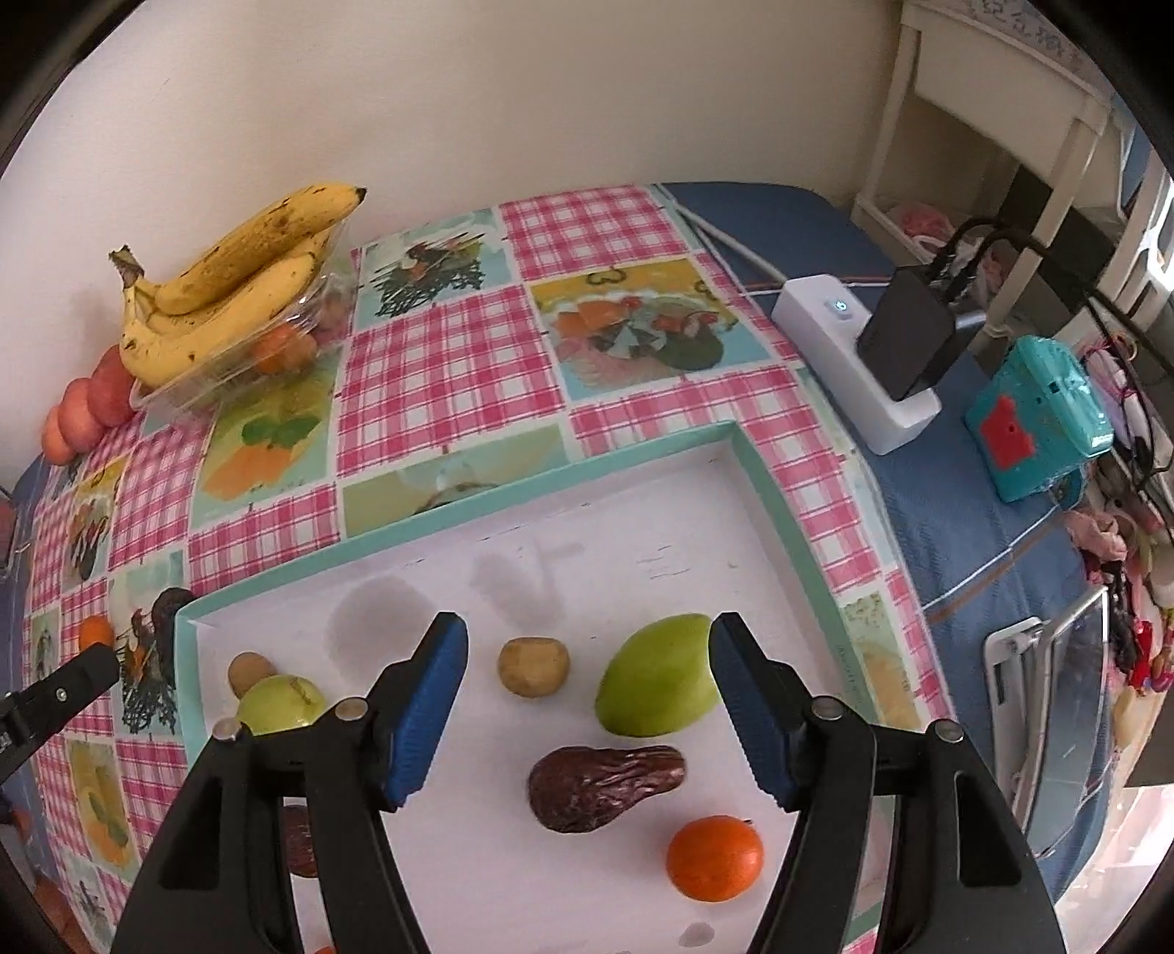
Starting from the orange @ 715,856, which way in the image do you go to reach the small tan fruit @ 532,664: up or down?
up
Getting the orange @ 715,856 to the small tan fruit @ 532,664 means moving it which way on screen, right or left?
left
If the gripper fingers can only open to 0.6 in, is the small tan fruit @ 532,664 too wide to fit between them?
yes
